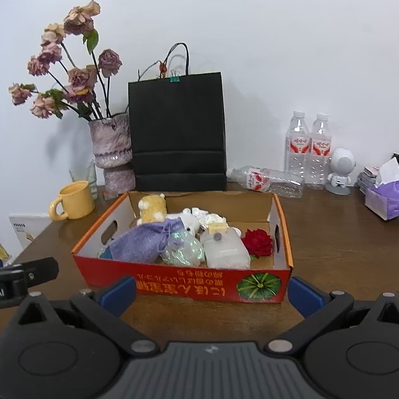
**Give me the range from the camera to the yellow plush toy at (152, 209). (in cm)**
44.2

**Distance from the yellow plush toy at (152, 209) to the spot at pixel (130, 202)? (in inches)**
4.2

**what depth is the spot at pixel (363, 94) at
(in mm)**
520

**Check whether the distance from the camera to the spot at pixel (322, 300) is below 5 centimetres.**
no

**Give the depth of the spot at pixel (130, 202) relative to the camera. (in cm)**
52.3

